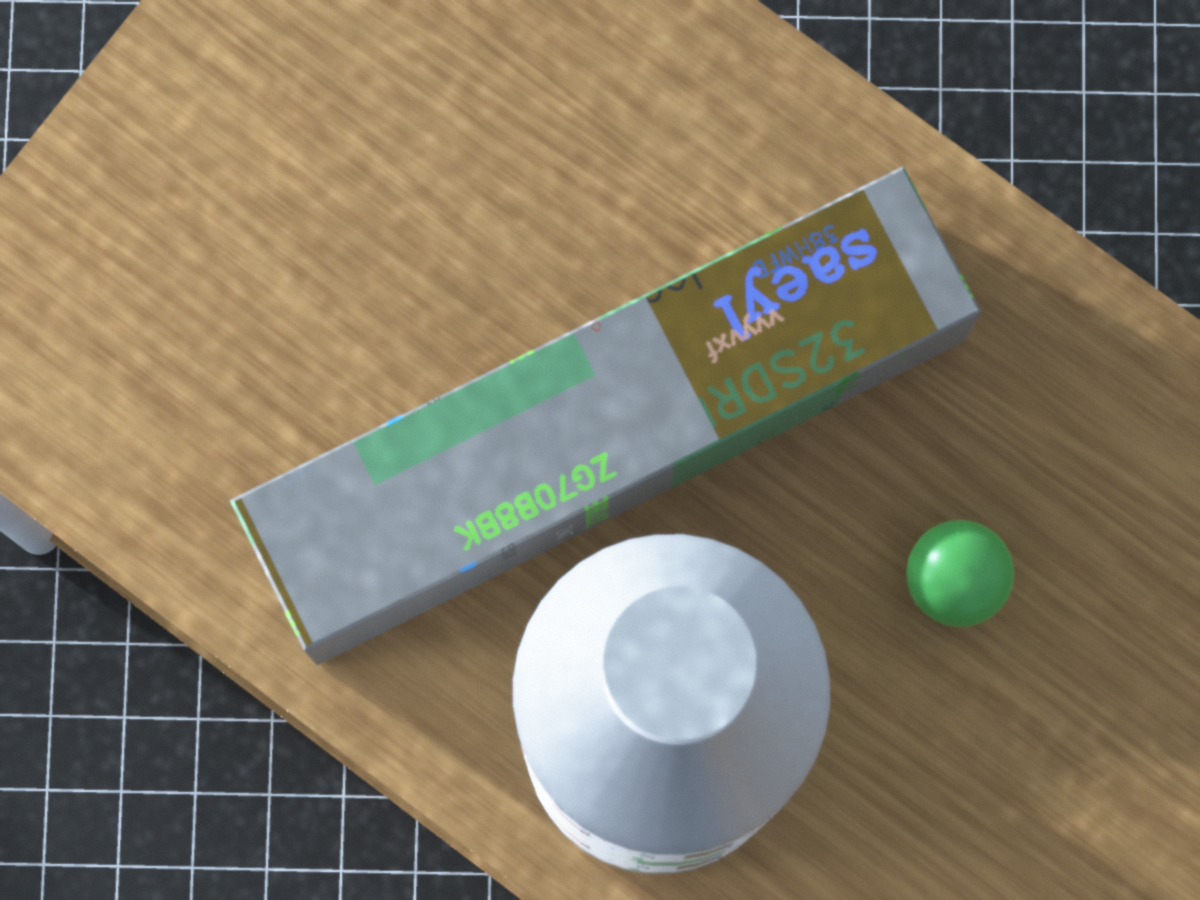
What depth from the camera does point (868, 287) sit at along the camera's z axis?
0.842m

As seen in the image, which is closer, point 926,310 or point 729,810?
point 729,810

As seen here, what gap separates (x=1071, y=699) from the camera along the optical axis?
865 mm

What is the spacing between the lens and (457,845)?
1157 mm

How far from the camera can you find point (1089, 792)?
86.2 centimetres

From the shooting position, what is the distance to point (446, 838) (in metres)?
1.157

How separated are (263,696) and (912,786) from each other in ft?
1.186

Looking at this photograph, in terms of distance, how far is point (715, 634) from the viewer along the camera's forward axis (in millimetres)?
654

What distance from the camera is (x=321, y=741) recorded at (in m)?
1.162

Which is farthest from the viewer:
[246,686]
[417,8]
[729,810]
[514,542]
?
[246,686]

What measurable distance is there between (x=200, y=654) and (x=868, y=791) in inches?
14.57

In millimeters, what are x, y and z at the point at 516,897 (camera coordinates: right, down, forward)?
(-29, 156, 1169)

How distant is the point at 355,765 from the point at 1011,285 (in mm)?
372

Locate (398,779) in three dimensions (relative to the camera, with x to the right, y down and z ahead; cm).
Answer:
(-5.2, 8.5, 86.2)

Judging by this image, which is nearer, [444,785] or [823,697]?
[823,697]

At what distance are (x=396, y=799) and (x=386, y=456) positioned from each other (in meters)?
0.346

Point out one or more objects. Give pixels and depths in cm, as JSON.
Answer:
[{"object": "ball", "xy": [960, 573], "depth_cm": 84.3}, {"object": "bottle", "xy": [669, 701], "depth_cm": 65.1}]

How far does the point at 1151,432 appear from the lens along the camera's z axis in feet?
2.876
